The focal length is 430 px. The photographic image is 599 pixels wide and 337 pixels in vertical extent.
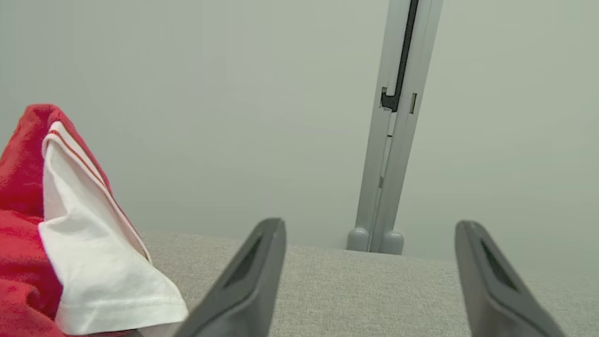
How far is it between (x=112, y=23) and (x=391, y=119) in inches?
18.03

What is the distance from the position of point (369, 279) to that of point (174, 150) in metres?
0.472

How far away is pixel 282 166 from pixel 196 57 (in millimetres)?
221

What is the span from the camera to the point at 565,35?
665mm

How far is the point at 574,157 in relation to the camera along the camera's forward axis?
2.397 ft

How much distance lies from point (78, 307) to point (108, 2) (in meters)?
0.582

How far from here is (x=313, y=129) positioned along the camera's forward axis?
0.740 m

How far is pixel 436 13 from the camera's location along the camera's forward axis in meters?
0.667

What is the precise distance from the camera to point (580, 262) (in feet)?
2.625

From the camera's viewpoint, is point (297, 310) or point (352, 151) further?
point (352, 151)

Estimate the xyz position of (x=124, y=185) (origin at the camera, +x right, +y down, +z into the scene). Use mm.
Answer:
(-303, 33, 787)

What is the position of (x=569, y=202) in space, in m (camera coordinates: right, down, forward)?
(0.523, 0.063, 0.760)

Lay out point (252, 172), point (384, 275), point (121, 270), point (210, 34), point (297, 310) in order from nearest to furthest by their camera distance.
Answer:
point (121, 270) < point (297, 310) < point (384, 275) < point (210, 34) < point (252, 172)

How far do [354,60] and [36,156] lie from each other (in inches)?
20.13

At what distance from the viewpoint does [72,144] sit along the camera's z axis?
10.94 inches

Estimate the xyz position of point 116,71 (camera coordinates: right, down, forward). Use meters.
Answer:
(-0.283, -0.150, 0.724)

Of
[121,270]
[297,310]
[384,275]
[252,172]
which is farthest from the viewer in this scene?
[252,172]

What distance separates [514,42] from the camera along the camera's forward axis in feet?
2.210

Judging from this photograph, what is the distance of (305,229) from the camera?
2.638 ft

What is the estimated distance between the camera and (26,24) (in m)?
0.706

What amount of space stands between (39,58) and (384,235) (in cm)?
64.2

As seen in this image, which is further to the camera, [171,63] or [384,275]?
[171,63]
